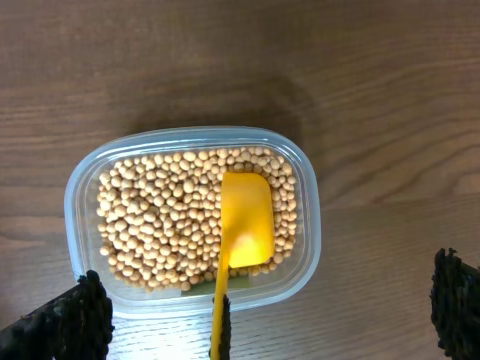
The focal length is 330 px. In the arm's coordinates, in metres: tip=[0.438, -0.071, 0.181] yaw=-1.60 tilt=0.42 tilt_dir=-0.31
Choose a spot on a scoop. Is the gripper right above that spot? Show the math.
Scoop: pixel (247, 248)
Spot straight below the gripper: (237, 229)
Gap right in the image ~ 0.006 m
Gap up in the image ~ -0.013 m
Image right, in the arm's axes = (cos(yaw), sin(yaw)) = (cos(-1.60), sin(-1.60)) = (-0.029, -1.000)
Image up, in the arm's axes = (-sin(yaw), cos(yaw)) = (1.000, -0.029)
Move = gap right * image right + gap up * image up = 0.006 * (-0.029, -1.000) + (-0.013) * (1.000, -0.029) = (-0.013, -0.006) m
Goal = tip + move = (0.438, -0.071) + (-0.013, -0.006) = (0.425, -0.077) m
Length of the move = sqrt((-0.013)**2 + (-0.006)**2) = 0.014 m
Lined up (within 0.02 m)? 0.014 < 0.02, so yes
